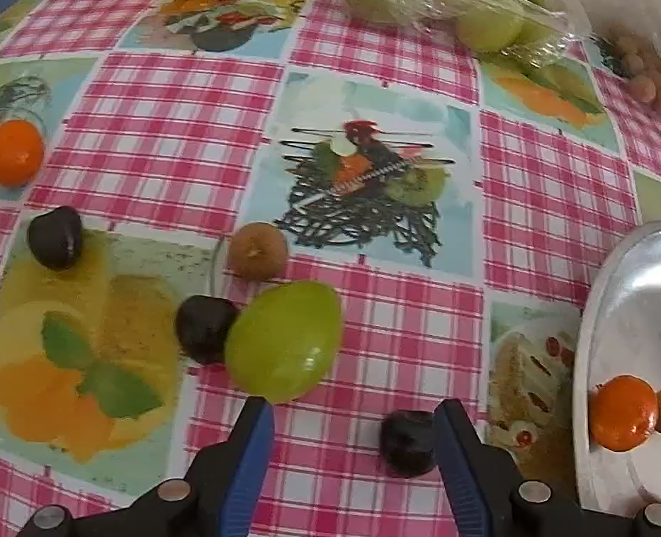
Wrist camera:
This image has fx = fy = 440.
the cloth at (377, 314) range from camera ... 0.197 m
the worktop at (172, 134) camera range ... 0.225 m
camera-to-point at (20, 408) distance ... 0.158 m
measured depth of the point at (106, 198) ... 0.206 m
the point at (11, 251) z distance from camera ... 0.187 m
